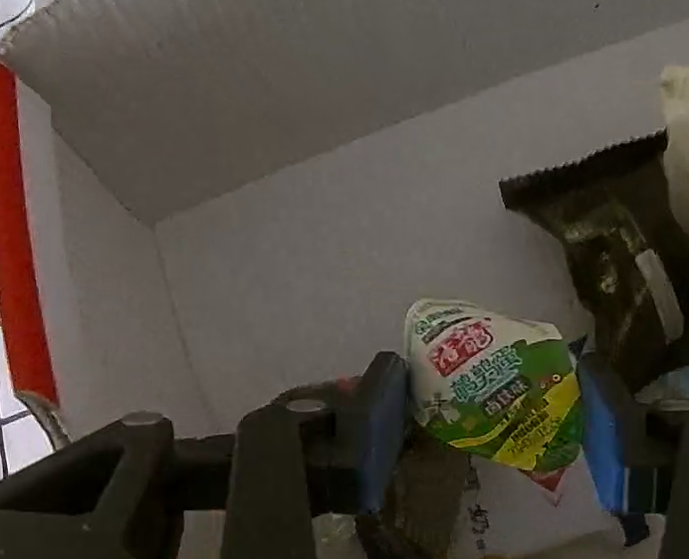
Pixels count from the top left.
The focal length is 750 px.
### How much is the distance from the surface at [261, 353] to the surface at [173, 123]?
approximately 79 mm

### What depth does the camera see the surface at [261, 353] at?
approximately 246 mm

### The surface at [221, 43] to the surface at [354, 79], how far?
approximately 50 mm

